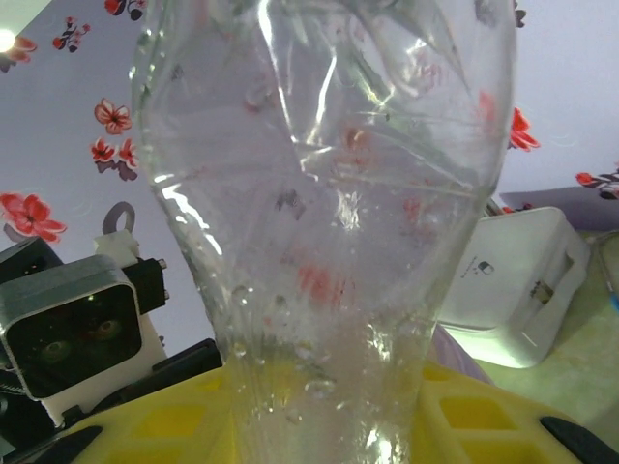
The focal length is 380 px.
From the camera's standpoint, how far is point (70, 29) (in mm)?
648

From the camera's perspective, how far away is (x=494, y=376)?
0.587 m

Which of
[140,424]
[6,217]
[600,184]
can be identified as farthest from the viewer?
[6,217]

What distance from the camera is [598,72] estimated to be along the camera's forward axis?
1.432 ft

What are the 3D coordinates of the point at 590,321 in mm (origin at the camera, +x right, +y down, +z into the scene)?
(395, 126, 529)

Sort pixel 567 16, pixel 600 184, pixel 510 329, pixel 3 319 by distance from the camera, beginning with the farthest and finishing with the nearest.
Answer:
1. pixel 600 184
2. pixel 510 329
3. pixel 567 16
4. pixel 3 319

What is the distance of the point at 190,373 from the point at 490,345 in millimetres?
510

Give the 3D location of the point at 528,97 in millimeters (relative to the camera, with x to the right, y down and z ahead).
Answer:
(312, -196, 538)

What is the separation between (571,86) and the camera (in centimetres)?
47.5

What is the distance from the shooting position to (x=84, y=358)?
0.145 metres

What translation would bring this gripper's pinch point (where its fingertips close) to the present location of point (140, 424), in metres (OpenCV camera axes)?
(-0.032, -0.002, -0.027)

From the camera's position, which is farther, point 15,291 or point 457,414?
point 15,291

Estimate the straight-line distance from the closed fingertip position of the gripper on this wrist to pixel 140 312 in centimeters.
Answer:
9.6

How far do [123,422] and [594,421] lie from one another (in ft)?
1.836

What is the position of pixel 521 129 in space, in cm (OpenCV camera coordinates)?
(33.5, -16.6, 59.7)

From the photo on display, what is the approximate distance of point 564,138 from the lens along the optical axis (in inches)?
21.61

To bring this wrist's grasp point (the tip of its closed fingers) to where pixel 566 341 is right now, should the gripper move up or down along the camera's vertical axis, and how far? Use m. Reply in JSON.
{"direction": "down", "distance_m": 0.120}

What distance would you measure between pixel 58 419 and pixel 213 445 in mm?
136

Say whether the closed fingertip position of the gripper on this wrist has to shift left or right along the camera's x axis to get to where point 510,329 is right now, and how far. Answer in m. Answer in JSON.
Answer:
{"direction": "right", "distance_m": 0.275}

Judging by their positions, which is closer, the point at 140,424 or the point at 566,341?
the point at 140,424

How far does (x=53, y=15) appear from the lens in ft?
2.103

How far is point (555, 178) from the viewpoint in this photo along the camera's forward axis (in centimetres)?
62.8

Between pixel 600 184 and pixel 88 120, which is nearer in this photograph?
pixel 600 184

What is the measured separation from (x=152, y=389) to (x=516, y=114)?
0.622 m

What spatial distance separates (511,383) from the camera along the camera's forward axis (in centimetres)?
55.6

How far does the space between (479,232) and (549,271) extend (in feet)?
0.605

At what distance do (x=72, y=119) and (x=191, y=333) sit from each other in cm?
44.7
